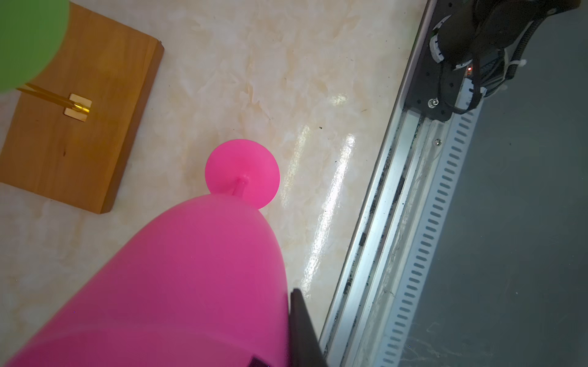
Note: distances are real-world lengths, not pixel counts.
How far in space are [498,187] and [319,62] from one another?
0.33m

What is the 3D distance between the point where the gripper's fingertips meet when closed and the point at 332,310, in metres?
0.25

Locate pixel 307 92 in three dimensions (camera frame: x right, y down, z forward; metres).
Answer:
(0.030, -0.121, 0.291)

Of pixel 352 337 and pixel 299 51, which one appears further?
pixel 352 337

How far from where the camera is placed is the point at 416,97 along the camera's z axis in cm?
29.7

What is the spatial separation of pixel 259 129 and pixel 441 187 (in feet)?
0.94

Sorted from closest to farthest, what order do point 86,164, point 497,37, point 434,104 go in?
point 497,37, point 86,164, point 434,104

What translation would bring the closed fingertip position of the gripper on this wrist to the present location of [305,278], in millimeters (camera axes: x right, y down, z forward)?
(29, 78, 204)

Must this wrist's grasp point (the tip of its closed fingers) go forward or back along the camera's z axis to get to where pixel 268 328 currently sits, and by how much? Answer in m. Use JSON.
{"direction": "back", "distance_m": 0.037}

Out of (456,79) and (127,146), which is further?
(456,79)

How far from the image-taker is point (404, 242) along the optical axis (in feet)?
1.02

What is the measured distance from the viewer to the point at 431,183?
0.31 metres

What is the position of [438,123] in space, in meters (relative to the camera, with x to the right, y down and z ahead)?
(0.230, -0.086, 0.310)

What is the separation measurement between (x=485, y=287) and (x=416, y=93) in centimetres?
30.4

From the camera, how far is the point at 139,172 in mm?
271

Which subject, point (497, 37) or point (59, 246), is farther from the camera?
point (59, 246)

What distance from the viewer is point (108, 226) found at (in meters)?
0.27

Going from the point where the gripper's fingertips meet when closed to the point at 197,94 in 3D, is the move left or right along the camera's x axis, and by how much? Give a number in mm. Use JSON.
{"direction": "left", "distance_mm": 118}

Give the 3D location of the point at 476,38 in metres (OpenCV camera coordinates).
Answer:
(0.215, -0.153, 0.232)

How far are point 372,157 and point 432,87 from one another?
0.13 m

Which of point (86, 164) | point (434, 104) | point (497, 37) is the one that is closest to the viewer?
point (497, 37)

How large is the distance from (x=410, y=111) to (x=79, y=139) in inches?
17.32

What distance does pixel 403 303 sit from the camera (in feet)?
1.02

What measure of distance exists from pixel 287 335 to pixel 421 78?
14.00 inches

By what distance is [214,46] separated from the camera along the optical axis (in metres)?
0.28

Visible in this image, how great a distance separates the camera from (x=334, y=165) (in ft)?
0.98

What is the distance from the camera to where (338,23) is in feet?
0.96
